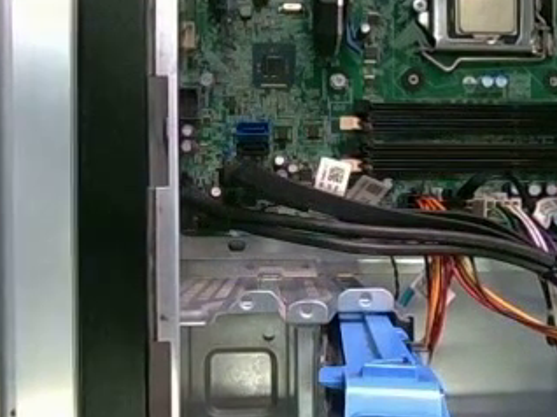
- At what distance from the camera does point (414, 6) appear in centimeters? A rough figure will do. Format: JSON
- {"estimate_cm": 35}
- How far into the scene is point (240, 246), counting from the camera in centimeters? A rough figure will do. Format: JSON
- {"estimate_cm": 35}
- At what distance from the camera does point (56, 81) appear in centimeters? A rough figure will do. Format: JSON
- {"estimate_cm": 37}
- I'd like the distance from the camera to point (169, 28). Use centimeters. A rough figure will do. Format: JSON
- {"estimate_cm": 20}
- what is distance of point (549, 132) to the camera
Use centimeters. A rough figure will do. Format: JSON
- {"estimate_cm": 35}
- Check whether the distance from the camera to point (109, 202) is below 30 cm. Format: JSON
- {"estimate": true}
